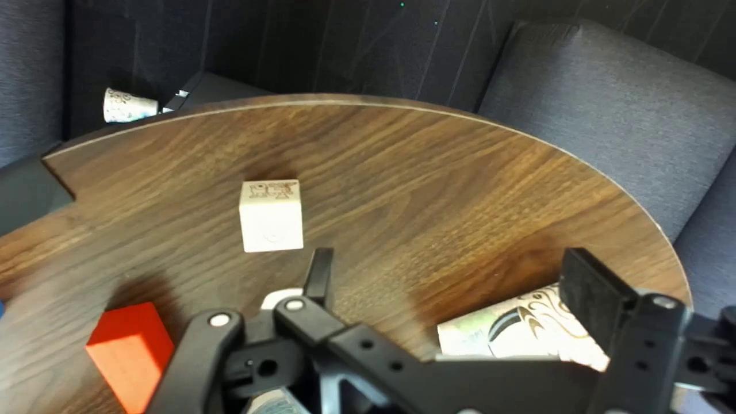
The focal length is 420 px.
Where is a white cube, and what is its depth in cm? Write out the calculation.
Position in the image: (271, 224)
Opposite edges: (268, 180), (272, 250)
Apparent size = √((272 − 268)² + (250 − 180)²) = 70 px
Real size ≈ 3.9 cm
Depth = focal length × real size / apparent size = 420 × 3.9 / 70 = 23.4 cm
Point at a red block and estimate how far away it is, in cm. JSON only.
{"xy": [135, 345], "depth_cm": 23.3}
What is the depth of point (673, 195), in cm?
125.9
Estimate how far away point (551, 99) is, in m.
1.09
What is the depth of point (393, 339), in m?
0.32
